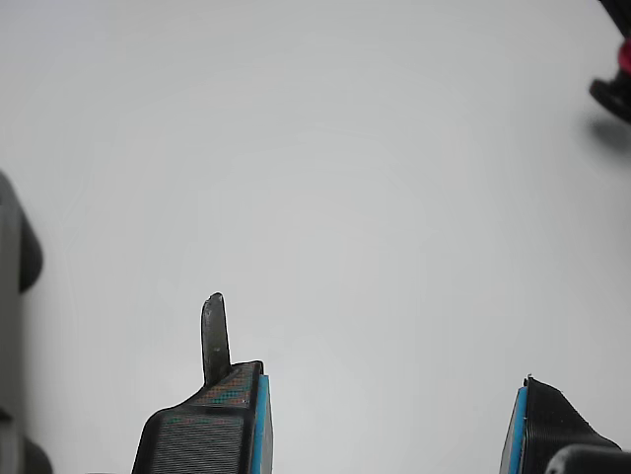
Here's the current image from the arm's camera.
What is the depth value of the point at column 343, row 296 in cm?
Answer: 30.6
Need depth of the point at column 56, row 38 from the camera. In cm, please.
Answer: 37.3
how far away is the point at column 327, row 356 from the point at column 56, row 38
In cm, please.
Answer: 26.0
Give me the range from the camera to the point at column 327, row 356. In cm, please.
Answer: 29.2
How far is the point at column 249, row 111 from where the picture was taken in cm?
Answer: 35.4
